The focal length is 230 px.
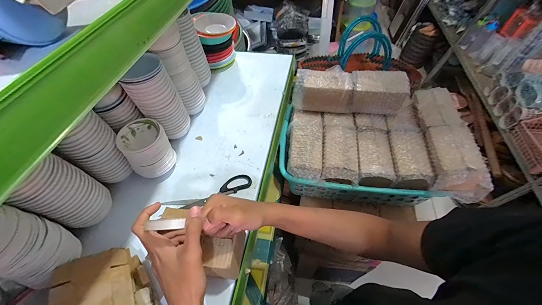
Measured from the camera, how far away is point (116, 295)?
1.130 feet

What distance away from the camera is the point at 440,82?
7.172 ft

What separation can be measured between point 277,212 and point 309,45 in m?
2.02

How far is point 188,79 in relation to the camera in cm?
56.5

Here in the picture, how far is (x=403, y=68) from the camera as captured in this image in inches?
33.14

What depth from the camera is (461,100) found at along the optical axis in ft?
6.04

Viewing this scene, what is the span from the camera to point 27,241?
0.34m

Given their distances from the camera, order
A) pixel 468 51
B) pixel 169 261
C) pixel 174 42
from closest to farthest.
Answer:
1. pixel 169 261
2. pixel 174 42
3. pixel 468 51

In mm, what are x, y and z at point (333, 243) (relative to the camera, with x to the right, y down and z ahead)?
(106, 154, 395)

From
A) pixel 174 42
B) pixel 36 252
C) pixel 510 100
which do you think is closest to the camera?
pixel 36 252

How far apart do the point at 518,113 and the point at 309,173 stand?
1.39 metres

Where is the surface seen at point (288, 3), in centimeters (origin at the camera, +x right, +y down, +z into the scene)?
(15.2, -125.5, 196.1)

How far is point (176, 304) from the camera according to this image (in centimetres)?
27.0

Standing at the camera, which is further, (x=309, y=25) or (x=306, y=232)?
(x=309, y=25)

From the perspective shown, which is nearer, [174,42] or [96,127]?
[96,127]

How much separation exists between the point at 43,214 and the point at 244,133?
0.41 metres

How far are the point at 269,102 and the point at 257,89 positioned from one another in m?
0.08

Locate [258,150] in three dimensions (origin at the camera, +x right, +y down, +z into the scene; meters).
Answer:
(-0.032, -0.004, 0.566)

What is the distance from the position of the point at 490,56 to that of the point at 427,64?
829 mm

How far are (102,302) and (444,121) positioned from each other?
30.34 inches

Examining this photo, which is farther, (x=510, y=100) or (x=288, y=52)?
(x=288, y=52)

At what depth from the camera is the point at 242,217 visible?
30.8cm

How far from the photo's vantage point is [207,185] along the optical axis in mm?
515
